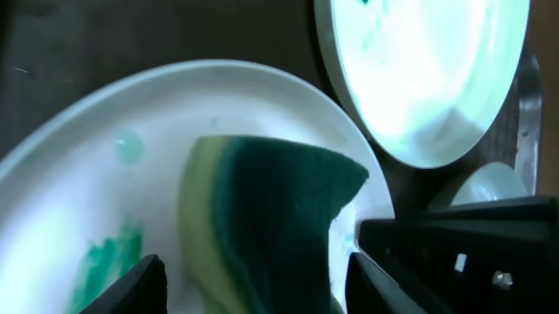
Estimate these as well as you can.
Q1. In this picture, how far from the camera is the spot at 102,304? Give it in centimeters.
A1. Around 6.7 centimeters.

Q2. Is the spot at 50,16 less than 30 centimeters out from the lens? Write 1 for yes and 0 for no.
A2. 1

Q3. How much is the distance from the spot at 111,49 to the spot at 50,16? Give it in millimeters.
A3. Straight line: 20 millimeters.

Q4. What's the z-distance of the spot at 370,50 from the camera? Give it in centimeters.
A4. Around 19.5 centimeters.

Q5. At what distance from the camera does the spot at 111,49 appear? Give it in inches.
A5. It's roughly 4.7 inches from the lens.

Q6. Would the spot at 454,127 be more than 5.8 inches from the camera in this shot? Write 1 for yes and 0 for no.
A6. 1

